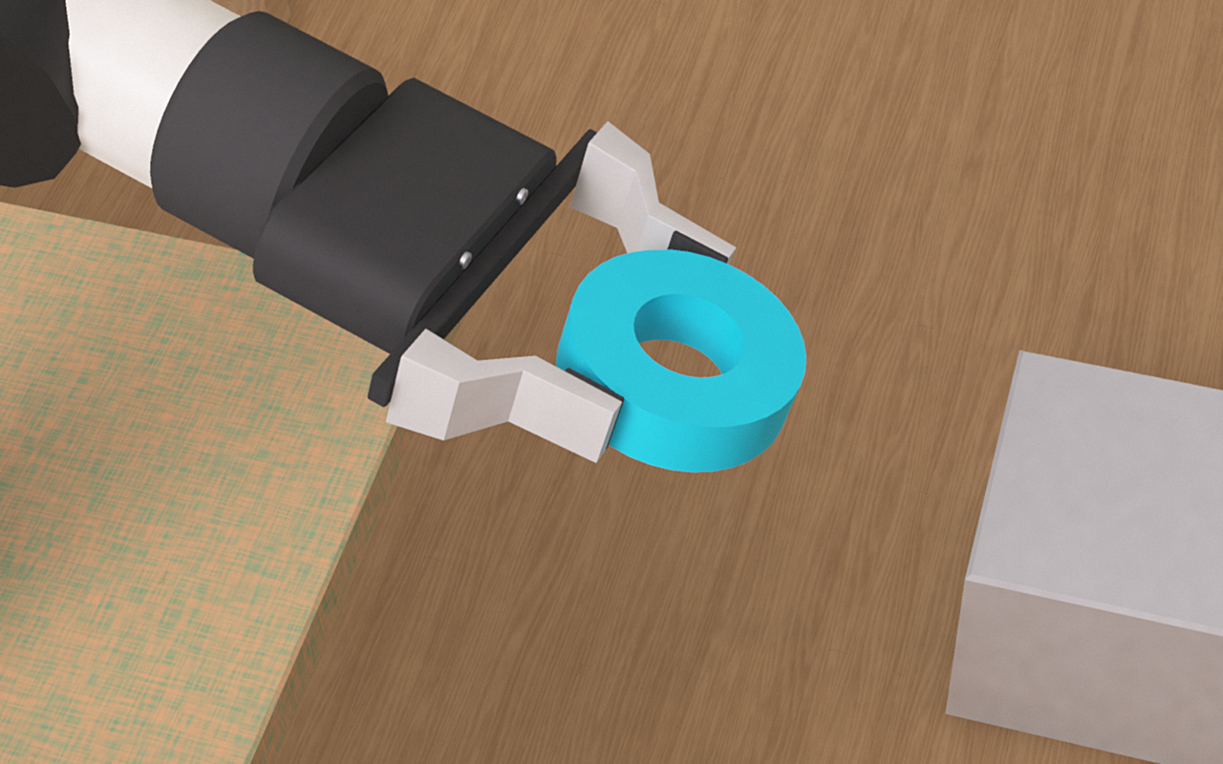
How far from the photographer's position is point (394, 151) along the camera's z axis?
0.643 meters

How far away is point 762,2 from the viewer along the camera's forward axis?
2.572 m

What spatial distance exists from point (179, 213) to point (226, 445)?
1.445 ft

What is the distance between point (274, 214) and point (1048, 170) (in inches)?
73.68

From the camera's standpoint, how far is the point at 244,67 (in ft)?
2.060

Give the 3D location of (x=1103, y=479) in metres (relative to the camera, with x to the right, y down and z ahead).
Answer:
(0.409, 0.082, 1.872)

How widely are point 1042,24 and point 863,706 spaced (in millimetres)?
903

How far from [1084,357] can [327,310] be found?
1709mm

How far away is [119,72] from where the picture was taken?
2.081 ft

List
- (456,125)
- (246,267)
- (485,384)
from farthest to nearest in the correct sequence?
(246,267) > (456,125) > (485,384)

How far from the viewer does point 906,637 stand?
2.053m

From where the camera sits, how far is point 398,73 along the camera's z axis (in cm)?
253.0

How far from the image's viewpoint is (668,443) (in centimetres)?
61.0

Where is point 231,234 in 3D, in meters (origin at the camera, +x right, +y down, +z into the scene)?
(-0.108, -0.042, 0.640)

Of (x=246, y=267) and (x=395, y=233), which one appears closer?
(x=395, y=233)

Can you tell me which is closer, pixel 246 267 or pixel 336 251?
pixel 336 251

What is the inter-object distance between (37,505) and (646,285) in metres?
0.515

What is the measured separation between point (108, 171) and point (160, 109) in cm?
187.9

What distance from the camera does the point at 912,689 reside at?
2.019 meters

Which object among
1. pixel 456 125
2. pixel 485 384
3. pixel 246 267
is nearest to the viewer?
pixel 485 384

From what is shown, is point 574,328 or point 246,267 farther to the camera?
point 246,267

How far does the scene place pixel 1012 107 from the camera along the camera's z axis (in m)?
2.453

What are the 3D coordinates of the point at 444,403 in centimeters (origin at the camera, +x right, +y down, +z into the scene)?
(-4.4, 0.6, 59.9)
